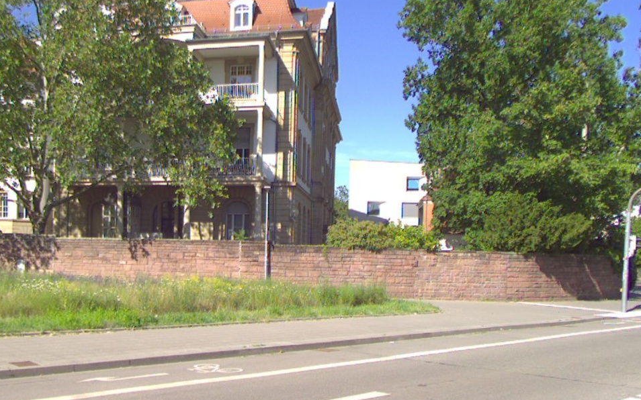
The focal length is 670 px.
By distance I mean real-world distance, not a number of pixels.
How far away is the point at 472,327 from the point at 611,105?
23896 millimetres

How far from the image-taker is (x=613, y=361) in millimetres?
12363

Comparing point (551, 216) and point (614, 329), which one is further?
point (551, 216)

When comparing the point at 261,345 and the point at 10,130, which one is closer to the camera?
the point at 261,345

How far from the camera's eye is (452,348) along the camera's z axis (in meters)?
13.9

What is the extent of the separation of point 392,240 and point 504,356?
60.7 feet

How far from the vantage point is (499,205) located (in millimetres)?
37096

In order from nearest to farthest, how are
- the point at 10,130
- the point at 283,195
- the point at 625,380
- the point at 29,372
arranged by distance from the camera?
the point at 29,372, the point at 625,380, the point at 10,130, the point at 283,195

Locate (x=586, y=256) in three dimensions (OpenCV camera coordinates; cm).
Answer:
(1338, 296, 3718)

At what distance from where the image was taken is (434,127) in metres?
43.2

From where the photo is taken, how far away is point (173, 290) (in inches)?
690

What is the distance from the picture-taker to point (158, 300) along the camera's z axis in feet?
53.2

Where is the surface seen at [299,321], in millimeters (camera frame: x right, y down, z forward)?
(-532, 2941, 16833)

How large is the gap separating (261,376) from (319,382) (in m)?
0.88

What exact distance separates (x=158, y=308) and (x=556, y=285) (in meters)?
24.8

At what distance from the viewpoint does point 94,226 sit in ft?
145

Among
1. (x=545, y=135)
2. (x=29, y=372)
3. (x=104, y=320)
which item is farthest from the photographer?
(x=545, y=135)

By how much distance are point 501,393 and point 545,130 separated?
34.7 metres

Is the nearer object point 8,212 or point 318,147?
point 318,147

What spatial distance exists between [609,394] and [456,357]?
11.6 ft

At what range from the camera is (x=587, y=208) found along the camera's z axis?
35.0 m

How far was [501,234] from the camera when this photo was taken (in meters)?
33.9

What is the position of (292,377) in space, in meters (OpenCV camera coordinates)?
(-0.39, 2.44, 9.43)
